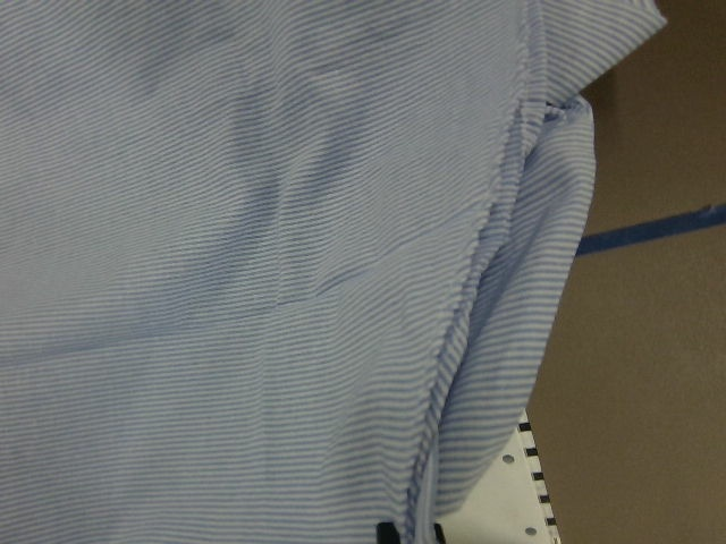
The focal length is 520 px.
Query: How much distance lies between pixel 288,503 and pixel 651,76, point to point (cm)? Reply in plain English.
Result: My estimate is 23.8 centimetres.
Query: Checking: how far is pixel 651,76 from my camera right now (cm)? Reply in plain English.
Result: I'd estimate 23.1 centimetres.
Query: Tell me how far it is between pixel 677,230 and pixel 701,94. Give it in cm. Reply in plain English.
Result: Straight line: 6.2 centimetres.
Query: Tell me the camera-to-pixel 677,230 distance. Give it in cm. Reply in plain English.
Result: It's about 25.3 centimetres away.
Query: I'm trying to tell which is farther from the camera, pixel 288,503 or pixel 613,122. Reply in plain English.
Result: Pixel 613,122.
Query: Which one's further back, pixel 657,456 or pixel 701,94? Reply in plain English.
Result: I'd go with pixel 657,456.
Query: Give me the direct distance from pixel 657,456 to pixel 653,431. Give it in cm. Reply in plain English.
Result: approx 1.5 centimetres
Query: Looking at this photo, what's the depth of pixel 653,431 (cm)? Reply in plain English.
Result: Its depth is about 27.6 centimetres.
